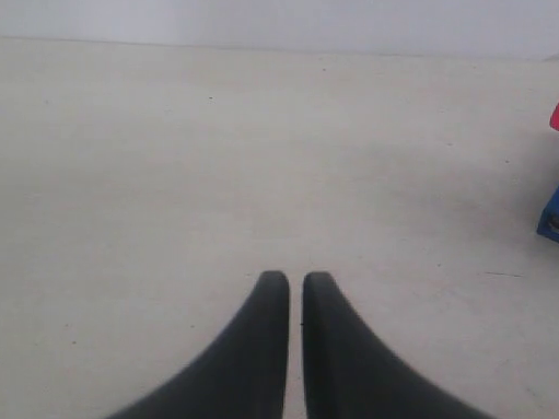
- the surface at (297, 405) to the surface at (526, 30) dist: 21.3in
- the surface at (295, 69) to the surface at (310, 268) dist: 12.5in
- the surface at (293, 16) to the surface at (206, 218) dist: 12.9in
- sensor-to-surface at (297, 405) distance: 11.7in
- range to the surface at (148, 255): 14.7in
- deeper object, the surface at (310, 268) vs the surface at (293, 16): the surface at (293, 16)
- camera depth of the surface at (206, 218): 15.9in
